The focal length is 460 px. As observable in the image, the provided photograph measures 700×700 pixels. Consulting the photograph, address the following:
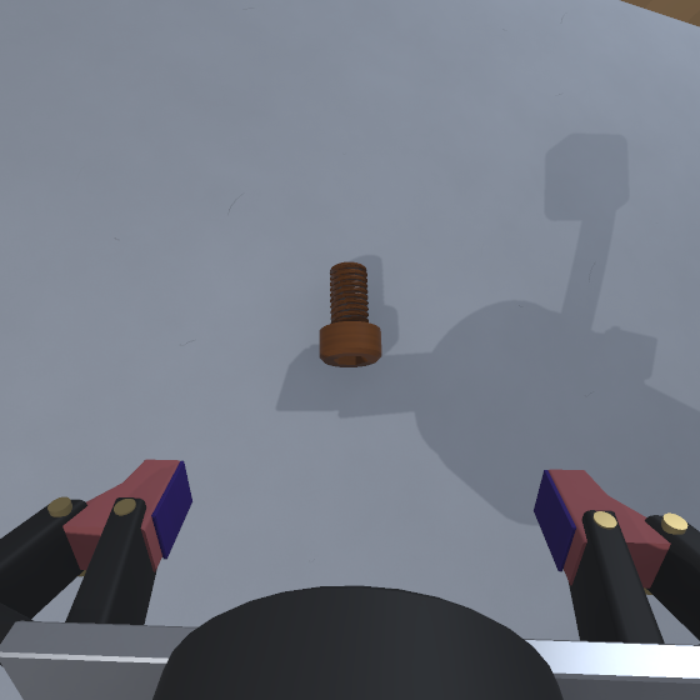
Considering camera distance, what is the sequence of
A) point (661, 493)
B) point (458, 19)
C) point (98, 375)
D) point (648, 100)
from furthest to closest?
point (648, 100), point (458, 19), point (661, 493), point (98, 375)

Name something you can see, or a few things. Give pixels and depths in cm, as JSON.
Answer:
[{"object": "bolt", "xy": [348, 320], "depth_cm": 22.6}]

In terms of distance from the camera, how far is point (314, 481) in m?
0.222

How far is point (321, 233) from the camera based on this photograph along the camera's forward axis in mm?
263

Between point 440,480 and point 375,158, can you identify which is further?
point 375,158

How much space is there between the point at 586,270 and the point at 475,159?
103mm

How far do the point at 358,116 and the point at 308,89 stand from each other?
35 millimetres

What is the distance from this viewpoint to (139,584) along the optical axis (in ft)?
0.324

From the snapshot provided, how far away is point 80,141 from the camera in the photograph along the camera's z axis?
24.4cm

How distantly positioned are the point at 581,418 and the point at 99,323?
26.4 cm

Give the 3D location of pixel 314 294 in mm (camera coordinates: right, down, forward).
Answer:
(-19, -30, 251)

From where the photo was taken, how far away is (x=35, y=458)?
0.198m

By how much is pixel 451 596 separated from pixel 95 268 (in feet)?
0.774

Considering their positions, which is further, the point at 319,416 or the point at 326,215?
the point at 326,215

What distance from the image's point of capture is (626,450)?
0.881 feet

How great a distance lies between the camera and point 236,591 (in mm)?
201

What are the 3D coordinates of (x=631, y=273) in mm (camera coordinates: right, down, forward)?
(189, -52, 310)

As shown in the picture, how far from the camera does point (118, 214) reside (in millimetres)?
238
